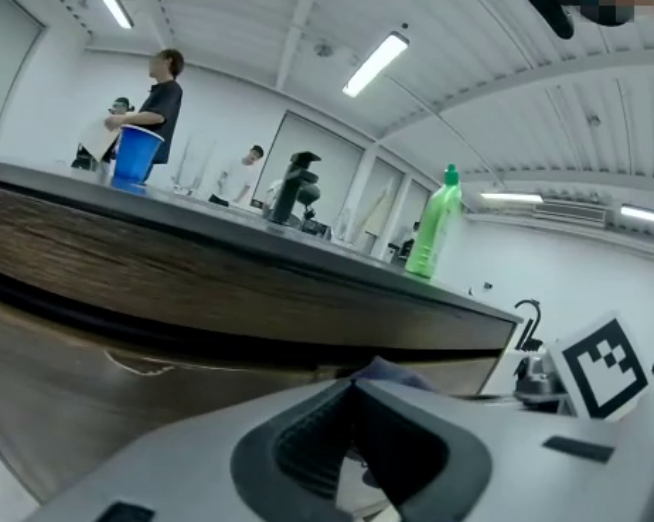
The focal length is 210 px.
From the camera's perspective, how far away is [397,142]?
356.9cm

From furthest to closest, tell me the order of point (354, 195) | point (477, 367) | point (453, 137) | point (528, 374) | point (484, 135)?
point (354, 195) > point (453, 137) > point (484, 135) > point (477, 367) > point (528, 374)

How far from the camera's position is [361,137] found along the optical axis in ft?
12.120

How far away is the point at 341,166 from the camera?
12.357 ft

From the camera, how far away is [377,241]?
14.022ft

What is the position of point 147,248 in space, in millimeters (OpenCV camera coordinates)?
(-94, -8, 97)

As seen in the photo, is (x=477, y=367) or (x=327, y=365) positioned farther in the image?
(x=477, y=367)

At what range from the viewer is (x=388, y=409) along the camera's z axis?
7.0cm

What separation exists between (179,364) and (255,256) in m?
0.089

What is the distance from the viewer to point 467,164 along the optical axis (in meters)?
3.254

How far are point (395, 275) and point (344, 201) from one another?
3946mm

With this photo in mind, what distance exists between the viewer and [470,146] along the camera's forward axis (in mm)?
2483

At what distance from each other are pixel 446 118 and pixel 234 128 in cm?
307.5

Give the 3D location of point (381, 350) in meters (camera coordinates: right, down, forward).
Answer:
(0.050, 0.082, 0.182)

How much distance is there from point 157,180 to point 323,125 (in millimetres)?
2801

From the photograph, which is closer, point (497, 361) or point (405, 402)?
point (405, 402)

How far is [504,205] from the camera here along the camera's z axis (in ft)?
11.972
